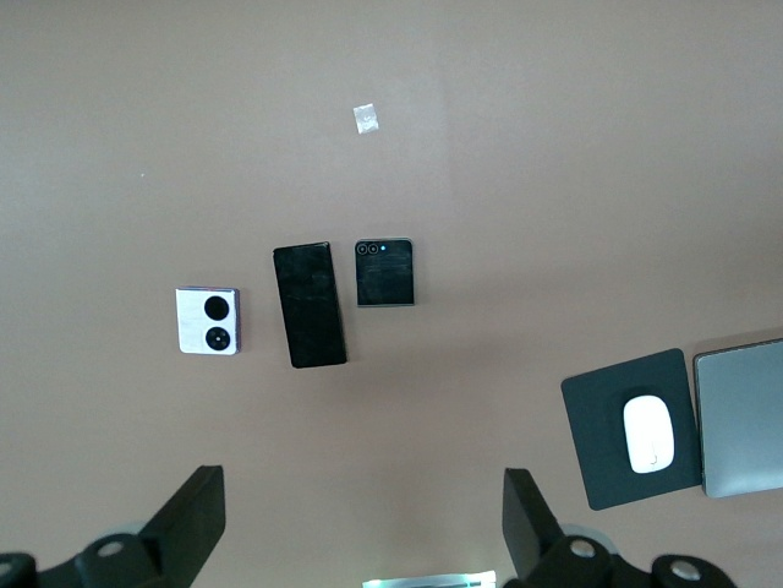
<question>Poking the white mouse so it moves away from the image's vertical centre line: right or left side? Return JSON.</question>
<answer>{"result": "left"}</answer>
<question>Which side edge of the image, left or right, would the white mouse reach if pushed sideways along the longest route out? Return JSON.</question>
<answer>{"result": "left"}</answer>
